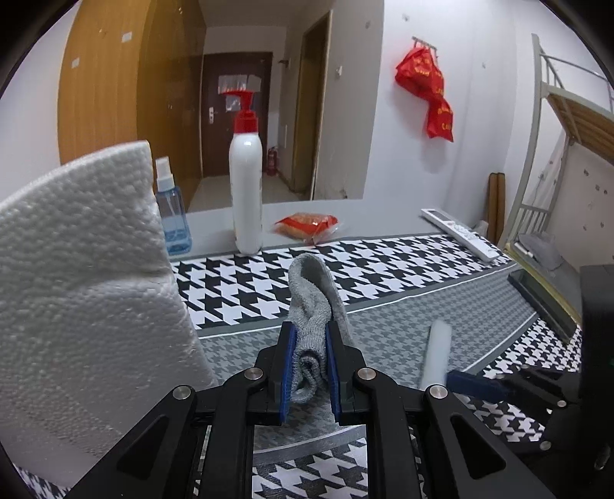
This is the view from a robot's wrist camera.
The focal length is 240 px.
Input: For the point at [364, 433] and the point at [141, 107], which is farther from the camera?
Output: Between the point at [364, 433] and the point at [141, 107], the one lying at greater depth is the point at [141, 107].
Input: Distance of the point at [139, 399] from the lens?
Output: In camera coordinates, the point at [139, 399] has a depth of 80 mm.
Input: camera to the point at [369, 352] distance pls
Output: The point at [369, 352] lies at roughly 185 mm from the camera.
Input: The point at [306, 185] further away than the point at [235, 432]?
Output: yes
